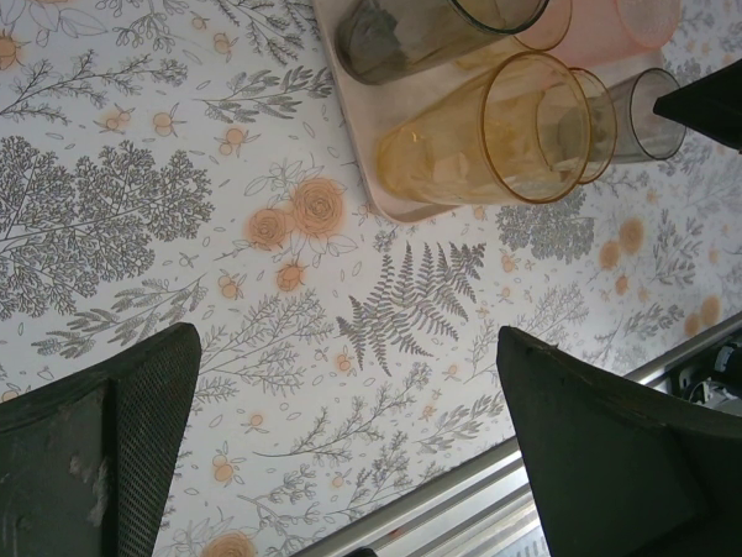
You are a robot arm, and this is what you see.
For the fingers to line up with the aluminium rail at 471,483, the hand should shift 11.7 centimeters to the right.
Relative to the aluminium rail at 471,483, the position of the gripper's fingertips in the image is higher.
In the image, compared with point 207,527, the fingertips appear higher.
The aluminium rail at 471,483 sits 44.5 centimeters from the camera.
